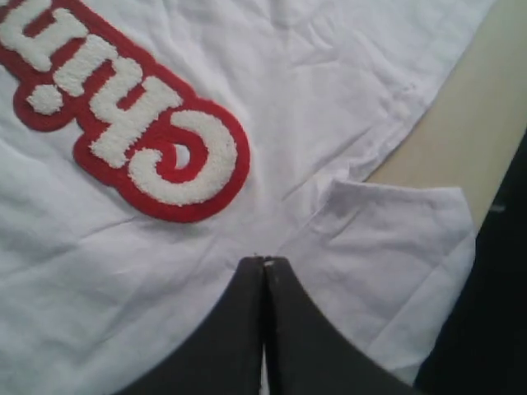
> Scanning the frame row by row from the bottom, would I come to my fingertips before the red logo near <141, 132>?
yes
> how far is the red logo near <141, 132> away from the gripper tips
17.6 cm
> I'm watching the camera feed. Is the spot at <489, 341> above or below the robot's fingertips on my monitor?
below
